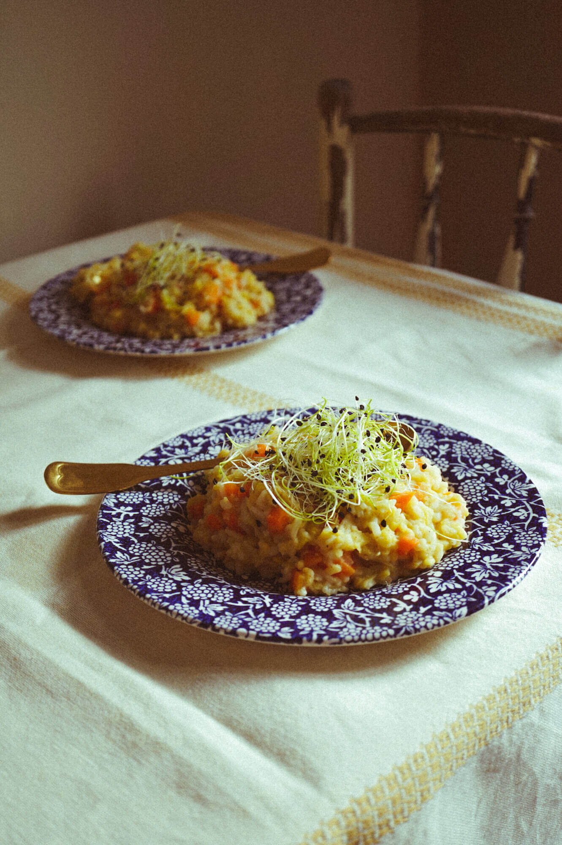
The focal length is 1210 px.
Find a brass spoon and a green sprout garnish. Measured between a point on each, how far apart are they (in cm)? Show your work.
Brass spoon: at (137, 473), depth ≈ 73.6 cm
Green sprout garnish: at (327, 460), depth ≈ 67.3 cm
Offset in the image plane ≈ 11.3 cm
Depth offset = 73.6 − 67.3 = 6.3 cm
Distance = √(offset in the image plane² + depth offset²) = √(11.3² + 6.3²) = 12.9 cm
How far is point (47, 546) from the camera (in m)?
0.714
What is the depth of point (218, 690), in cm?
60.1
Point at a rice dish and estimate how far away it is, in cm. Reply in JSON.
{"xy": [327, 506], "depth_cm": 65.5}
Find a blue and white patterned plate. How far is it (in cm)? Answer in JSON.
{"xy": [344, 617], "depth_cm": 60.6}
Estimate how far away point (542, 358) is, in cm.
91.2
